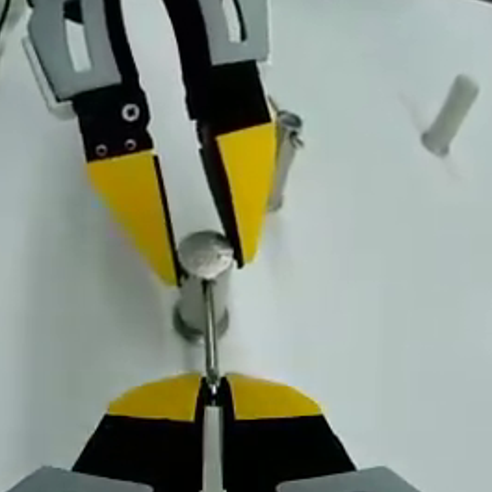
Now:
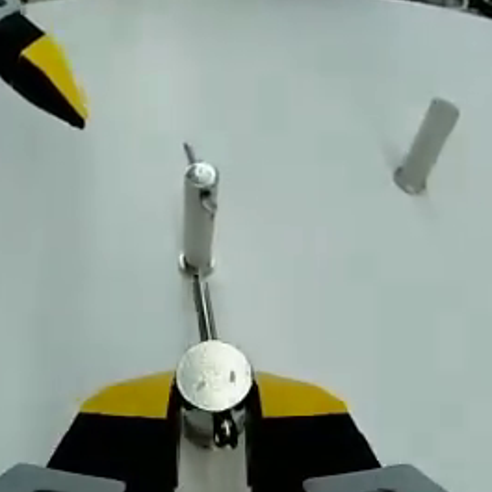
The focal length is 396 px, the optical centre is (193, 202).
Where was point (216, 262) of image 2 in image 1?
[281, 205]
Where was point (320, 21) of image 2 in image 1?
[347, 1]
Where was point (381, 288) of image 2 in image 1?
[417, 232]
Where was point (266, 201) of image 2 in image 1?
[318, 156]
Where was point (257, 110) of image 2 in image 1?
[301, 78]
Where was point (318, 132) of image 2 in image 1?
[356, 100]
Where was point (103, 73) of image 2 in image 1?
[155, 40]
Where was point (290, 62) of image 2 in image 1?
[325, 37]
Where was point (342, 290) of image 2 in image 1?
[386, 231]
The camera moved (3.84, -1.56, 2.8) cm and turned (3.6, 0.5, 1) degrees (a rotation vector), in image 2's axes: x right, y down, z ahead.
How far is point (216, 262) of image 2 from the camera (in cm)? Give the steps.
Same point in image 1: (281, 205)
Lens distortion: small
Corrected for the turn = (281, 205) rotated by (-3.6, -0.5, -1) degrees = (278, 228)
Shift in x = 278 - 216 = 62 px
Pixels from centre = 278 - 193 = 85 px
Depth = (focal length * move right - pixels from centre * move ahead) / shift = (396 * 3.84 - 85 * 2.8) / 62 = (1520.64 - 238) / 62 = 1282.64 / 62 = 20.7 cm
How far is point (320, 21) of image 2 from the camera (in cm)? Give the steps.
Same point in image 1: (347, 1)
Lens distortion: too large to triangulate
Estimated depth ~ 43.0 cm
